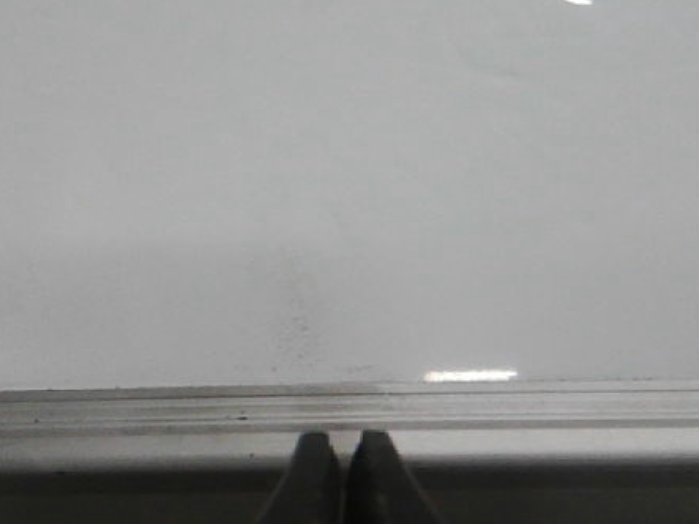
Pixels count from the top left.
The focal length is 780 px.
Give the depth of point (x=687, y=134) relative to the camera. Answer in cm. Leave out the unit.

19.6

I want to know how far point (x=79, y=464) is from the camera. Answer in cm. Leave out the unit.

19.1

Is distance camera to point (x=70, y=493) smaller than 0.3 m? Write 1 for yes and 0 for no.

1

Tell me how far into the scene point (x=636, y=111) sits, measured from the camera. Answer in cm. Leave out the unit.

19.7

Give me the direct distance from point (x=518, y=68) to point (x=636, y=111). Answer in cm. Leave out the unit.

3.1

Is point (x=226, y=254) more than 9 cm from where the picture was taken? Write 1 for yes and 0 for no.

1

